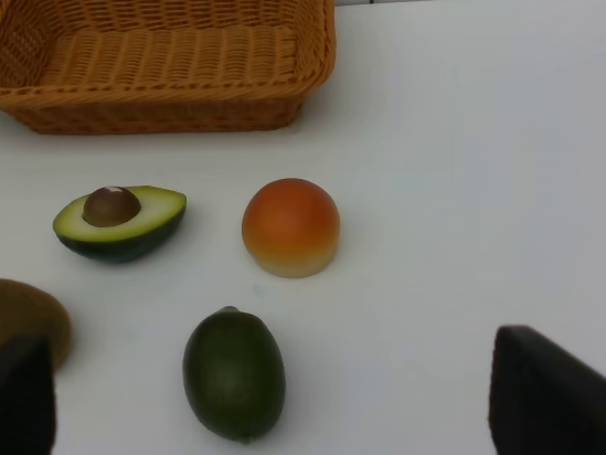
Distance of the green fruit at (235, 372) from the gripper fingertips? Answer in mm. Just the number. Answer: 240
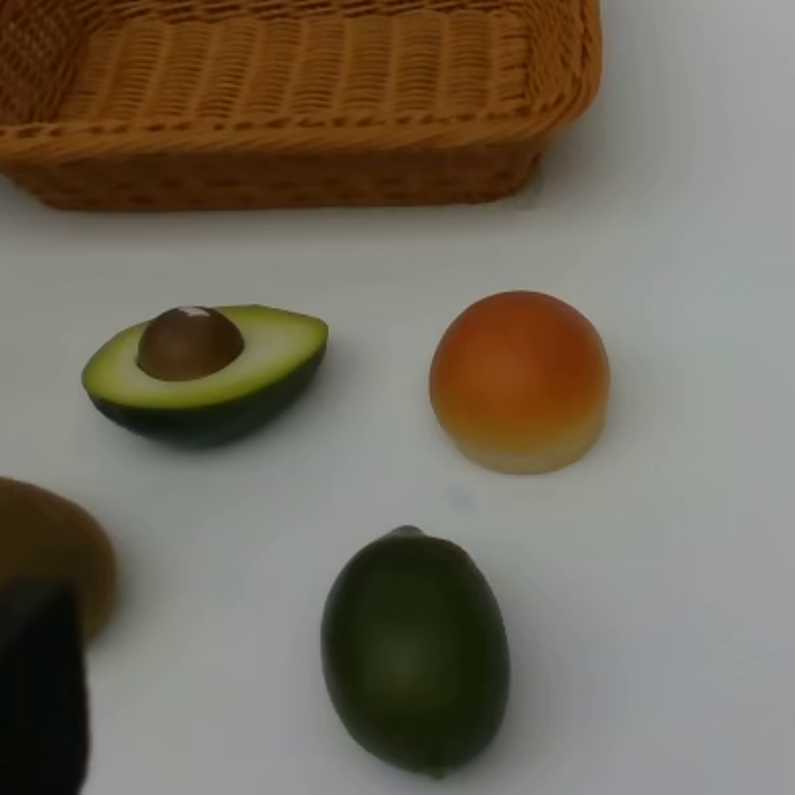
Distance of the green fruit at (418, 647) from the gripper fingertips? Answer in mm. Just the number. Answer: 240
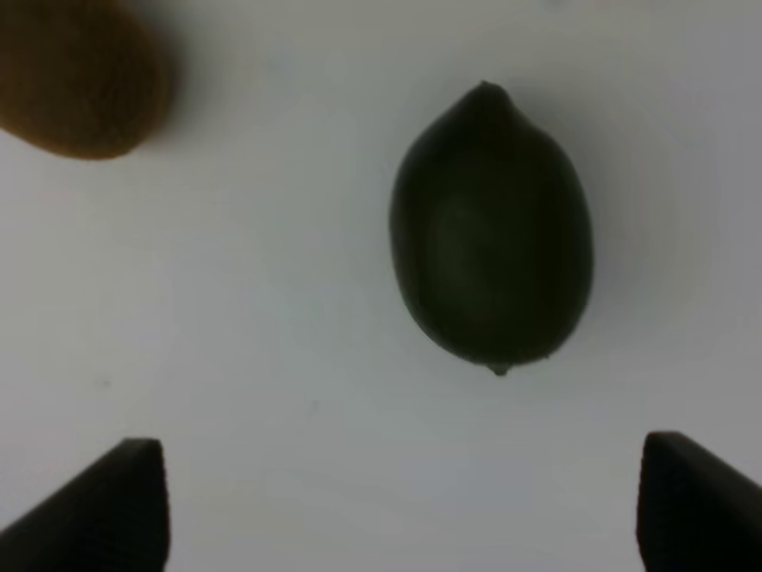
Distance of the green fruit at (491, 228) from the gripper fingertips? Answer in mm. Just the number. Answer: 94
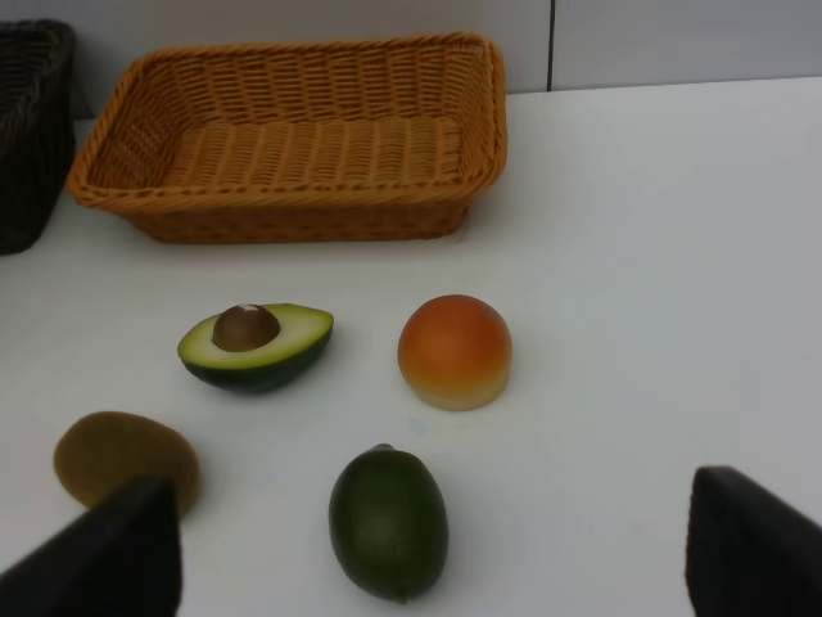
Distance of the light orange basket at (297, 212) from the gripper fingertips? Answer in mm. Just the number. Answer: 422
